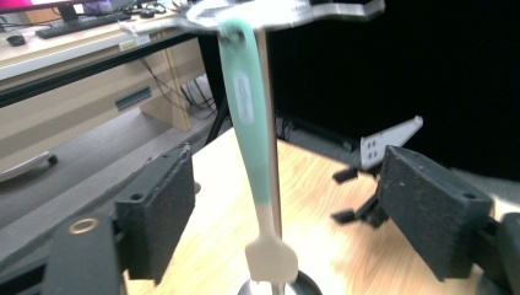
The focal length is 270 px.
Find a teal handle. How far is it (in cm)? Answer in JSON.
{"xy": [237, 43], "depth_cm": 10.7}
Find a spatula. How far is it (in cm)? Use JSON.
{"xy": [270, 255], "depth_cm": 18.6}
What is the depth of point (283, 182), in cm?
58.1
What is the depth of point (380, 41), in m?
1.159
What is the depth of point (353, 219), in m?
0.400
